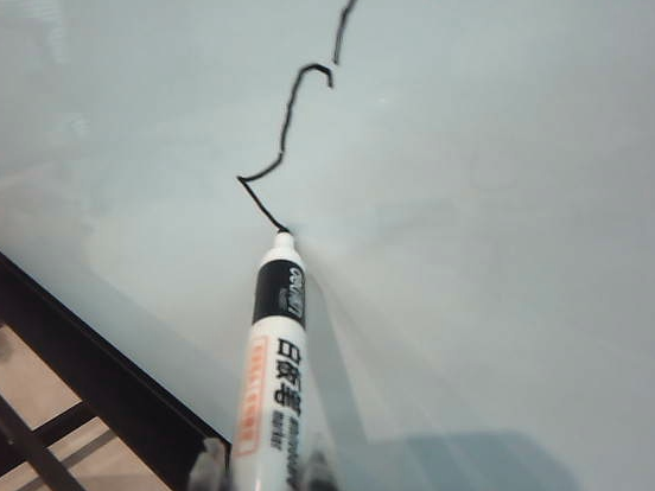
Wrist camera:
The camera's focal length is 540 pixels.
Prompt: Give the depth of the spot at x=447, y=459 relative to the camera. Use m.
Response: about 0.183 m

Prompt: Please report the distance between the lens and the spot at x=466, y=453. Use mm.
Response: about 176 mm

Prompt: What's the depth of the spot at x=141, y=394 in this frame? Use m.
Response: about 0.354 m

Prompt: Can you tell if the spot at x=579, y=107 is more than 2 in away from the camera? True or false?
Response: true

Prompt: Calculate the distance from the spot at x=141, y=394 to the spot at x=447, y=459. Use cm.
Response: about 23.8 cm

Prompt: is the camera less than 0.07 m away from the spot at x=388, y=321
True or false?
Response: false

